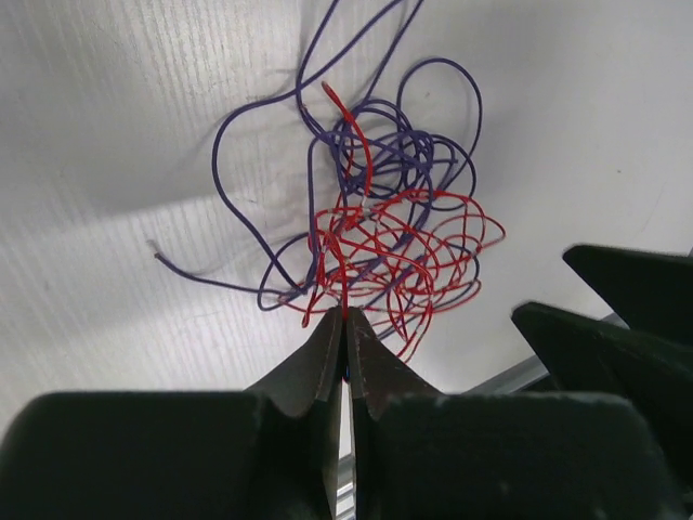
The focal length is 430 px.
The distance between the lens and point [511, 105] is 0.23 m.
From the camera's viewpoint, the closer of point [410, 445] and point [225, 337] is point [410, 445].
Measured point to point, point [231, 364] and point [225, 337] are 0.02 m apart.
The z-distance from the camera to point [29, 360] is 0.16 m.
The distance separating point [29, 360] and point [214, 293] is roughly 0.07 m.
